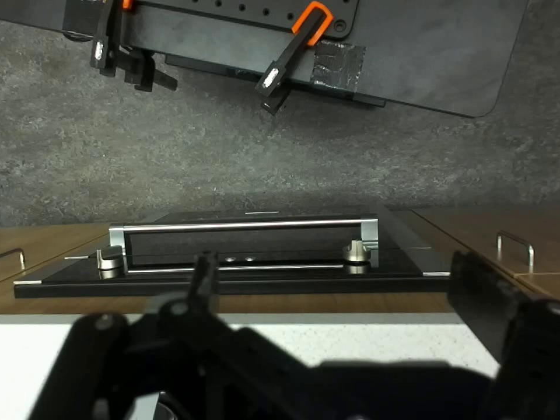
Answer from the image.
Measured from the camera, the spot at <401, 63> is 0.45 m away.
Between the spot at <274, 137> and the spot at <552, 362>, the one that lies farther from the camera is the spot at <274, 137>.
The estimated depth of the spot at <435, 203> from the camera is 1.23 m.
The depth of the spot at <343, 125> is 1.22 m.
The spot at <69, 149> is at a depth of 1.30 m.
